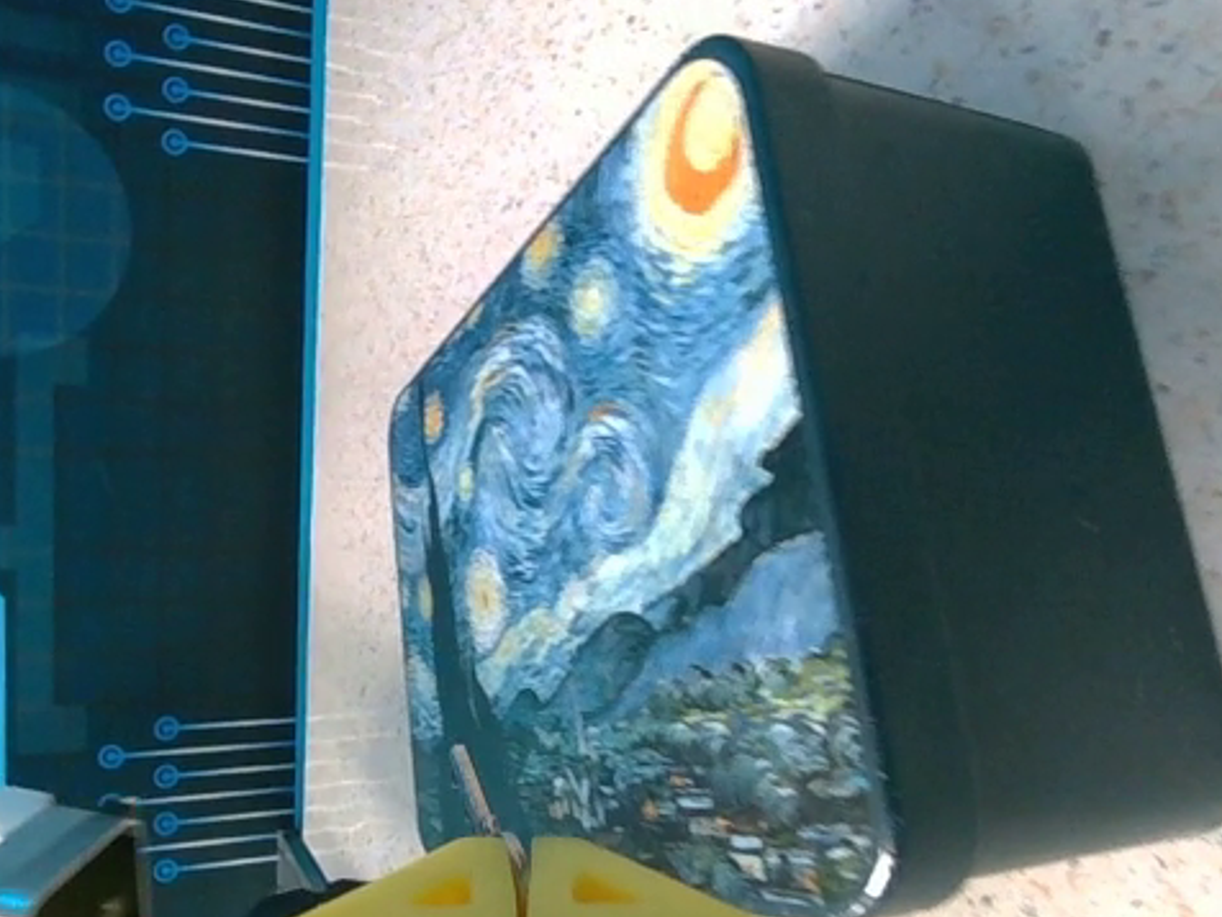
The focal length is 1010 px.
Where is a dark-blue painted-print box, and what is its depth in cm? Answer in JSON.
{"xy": [804, 604], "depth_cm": 13.1}
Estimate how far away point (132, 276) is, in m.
0.716
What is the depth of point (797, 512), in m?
0.132
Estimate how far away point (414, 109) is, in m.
0.507
